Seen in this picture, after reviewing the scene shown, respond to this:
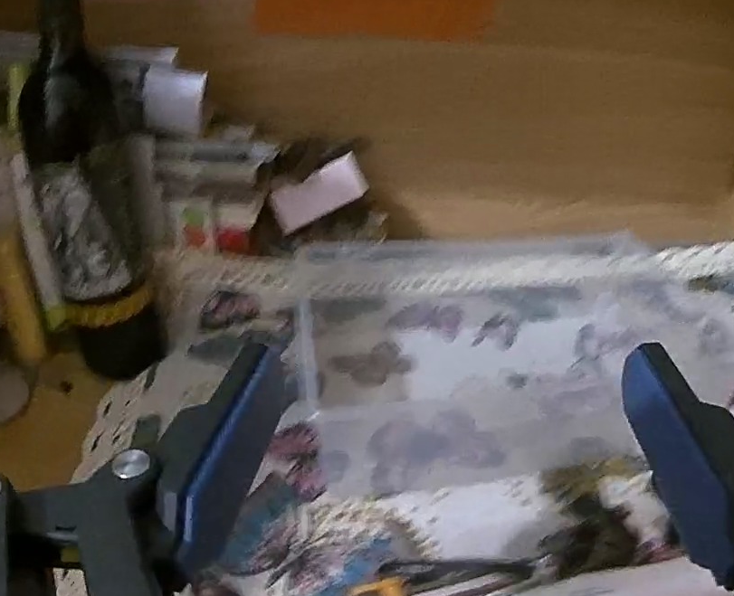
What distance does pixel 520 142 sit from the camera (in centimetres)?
49.3

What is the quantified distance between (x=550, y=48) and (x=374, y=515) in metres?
0.410

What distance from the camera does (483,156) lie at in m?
0.498

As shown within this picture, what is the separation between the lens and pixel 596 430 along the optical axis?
0.287 metres

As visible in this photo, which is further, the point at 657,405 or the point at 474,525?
the point at 474,525

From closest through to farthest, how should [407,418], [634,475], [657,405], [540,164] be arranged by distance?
1. [657,405]
2. [407,418]
3. [634,475]
4. [540,164]

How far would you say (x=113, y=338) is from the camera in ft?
1.131

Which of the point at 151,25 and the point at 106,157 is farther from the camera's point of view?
the point at 151,25

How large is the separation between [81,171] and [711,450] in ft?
1.037

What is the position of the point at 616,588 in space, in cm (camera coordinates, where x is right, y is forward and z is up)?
(10.5, 21.0, -13.7)

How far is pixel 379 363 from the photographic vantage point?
1.264ft

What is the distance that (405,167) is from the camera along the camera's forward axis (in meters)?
0.499

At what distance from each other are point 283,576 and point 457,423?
0.116 m

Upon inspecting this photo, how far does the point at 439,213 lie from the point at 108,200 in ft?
1.042

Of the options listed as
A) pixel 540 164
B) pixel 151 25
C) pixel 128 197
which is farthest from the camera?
pixel 540 164

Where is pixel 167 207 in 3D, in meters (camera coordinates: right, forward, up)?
(-0.143, 0.376, 0.059)

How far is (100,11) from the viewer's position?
1.294 feet

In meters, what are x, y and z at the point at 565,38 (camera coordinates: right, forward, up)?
(0.175, 0.439, 0.232)

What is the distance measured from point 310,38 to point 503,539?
0.396 metres

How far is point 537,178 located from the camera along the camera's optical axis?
51.4 cm

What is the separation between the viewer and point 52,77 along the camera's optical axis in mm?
265

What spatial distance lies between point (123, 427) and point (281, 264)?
17.2 cm

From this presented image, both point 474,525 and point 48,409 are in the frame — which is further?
point 48,409
